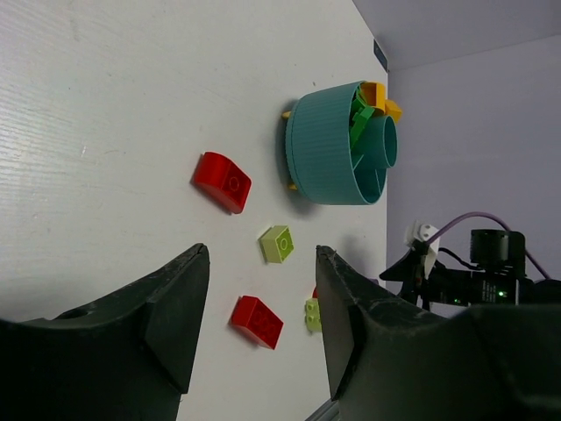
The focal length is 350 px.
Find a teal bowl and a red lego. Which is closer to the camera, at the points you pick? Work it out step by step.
Teal bowl: pixel (331, 174), depth ≈ 38.3 cm
Red lego: pixel (219, 175), depth ≈ 30.4 cm
Compare the depths: 30.4 < 38.3
Answer: red lego
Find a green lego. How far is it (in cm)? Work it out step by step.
Position in the image: (275, 241)
Edges: (271, 228), (283, 261)
Apparent size = √((283 − 271)² + (261 − 228)²) = 35 px
True size ≈ 4.0 cm
Distance from the camera = focal length × true size ÷ apparent size = 350 × 4.0 ÷ 35 = 40.0 cm
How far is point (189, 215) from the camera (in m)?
0.302
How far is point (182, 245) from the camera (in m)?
0.296
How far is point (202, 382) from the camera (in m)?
0.315
